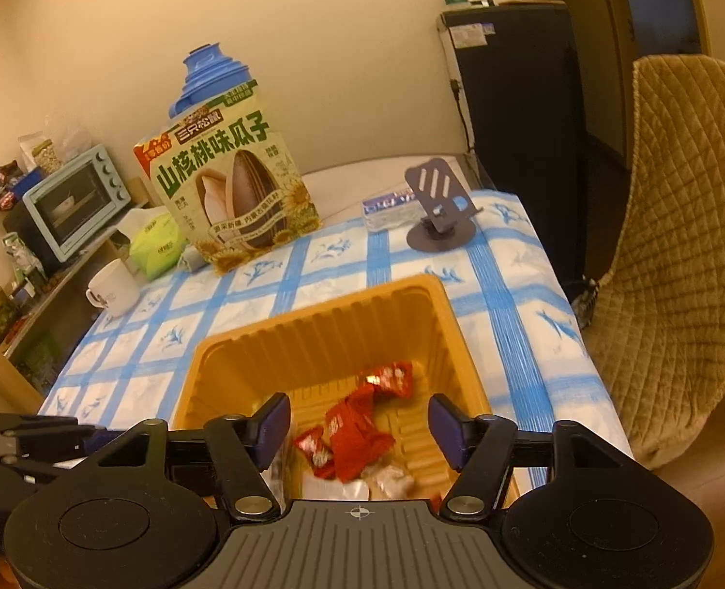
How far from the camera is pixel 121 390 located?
400mm

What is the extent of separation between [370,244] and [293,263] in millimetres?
113

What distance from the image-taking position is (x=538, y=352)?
0.268 meters

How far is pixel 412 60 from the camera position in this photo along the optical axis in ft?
3.029

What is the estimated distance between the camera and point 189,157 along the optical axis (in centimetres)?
43.9

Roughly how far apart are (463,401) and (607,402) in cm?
13.9

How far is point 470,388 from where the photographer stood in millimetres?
192

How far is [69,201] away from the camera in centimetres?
99.9

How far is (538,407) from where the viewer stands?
231mm

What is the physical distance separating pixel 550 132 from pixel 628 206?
259 millimetres

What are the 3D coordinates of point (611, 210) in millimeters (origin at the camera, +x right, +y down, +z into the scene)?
(1384, -485, 1639)

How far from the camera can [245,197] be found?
1.629 ft

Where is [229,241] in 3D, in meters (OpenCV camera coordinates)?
(-0.201, -0.082, 0.524)

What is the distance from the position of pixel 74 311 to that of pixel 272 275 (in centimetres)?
133.3

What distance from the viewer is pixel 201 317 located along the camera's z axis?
0.471 metres

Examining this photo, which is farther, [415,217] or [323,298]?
[415,217]

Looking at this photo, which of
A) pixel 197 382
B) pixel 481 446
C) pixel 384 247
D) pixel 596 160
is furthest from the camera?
pixel 596 160

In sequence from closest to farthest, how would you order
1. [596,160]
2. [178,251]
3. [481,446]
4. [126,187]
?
[481,446], [178,251], [126,187], [596,160]

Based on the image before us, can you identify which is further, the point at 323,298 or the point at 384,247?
the point at 384,247

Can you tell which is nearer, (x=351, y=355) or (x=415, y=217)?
(x=351, y=355)

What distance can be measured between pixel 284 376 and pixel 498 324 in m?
0.194

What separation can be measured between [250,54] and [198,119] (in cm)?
75.1

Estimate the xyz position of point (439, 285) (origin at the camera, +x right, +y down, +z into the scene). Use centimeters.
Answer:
(5.8, -0.7, 26.9)
